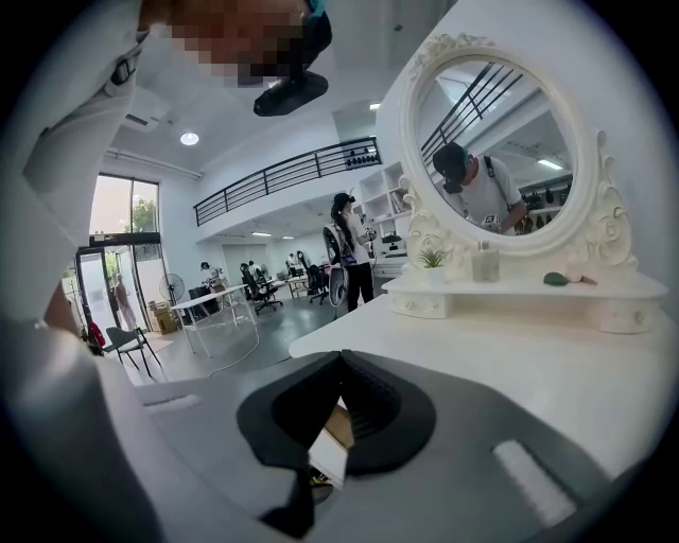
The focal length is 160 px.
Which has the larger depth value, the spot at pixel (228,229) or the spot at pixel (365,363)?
spot at pixel (228,229)
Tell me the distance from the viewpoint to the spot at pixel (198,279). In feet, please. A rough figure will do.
13
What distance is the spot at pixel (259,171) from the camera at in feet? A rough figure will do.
12
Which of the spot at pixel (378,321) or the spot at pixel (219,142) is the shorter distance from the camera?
spot at pixel (378,321)
